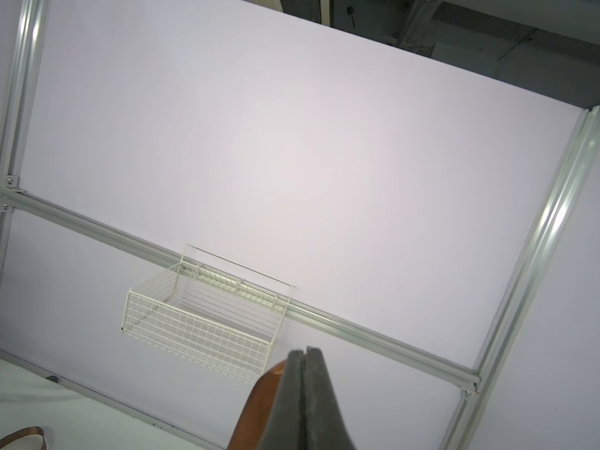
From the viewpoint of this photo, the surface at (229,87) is 54 cm away.
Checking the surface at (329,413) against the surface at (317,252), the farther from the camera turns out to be the surface at (317,252).
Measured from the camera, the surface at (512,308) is 51 cm away.
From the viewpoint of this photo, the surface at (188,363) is 64 cm away.
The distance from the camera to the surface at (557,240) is 48 cm.
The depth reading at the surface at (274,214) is 57 cm.
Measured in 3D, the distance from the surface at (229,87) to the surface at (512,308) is 73 cm.
